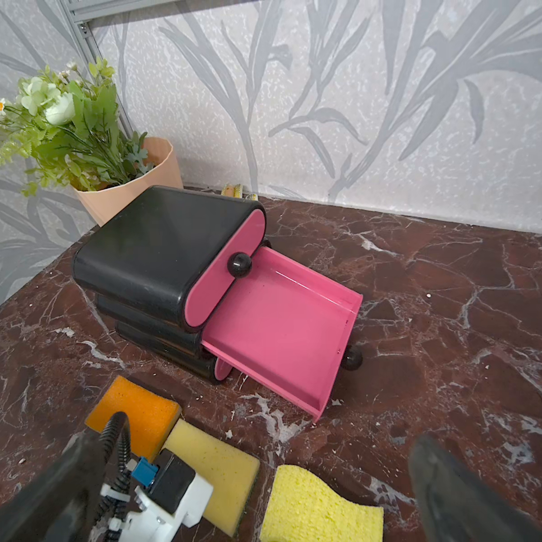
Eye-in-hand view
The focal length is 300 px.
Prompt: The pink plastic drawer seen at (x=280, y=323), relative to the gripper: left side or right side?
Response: Right

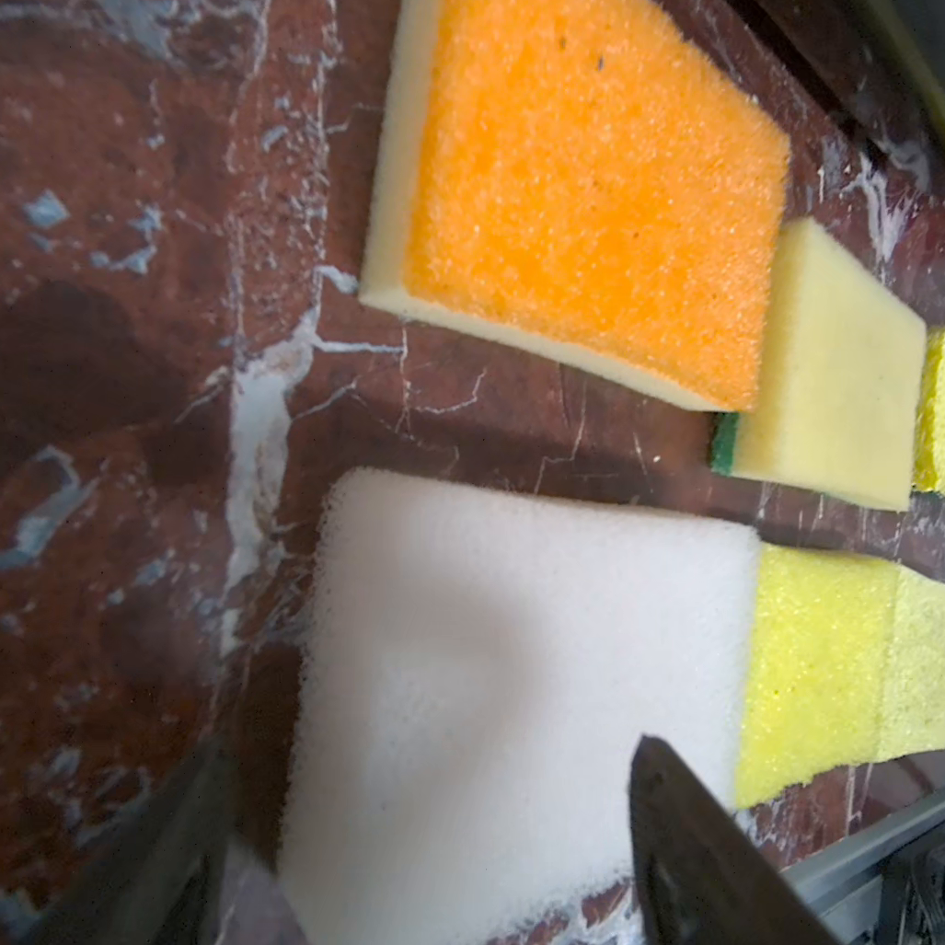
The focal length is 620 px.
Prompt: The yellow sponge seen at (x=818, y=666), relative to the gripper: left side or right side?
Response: Right

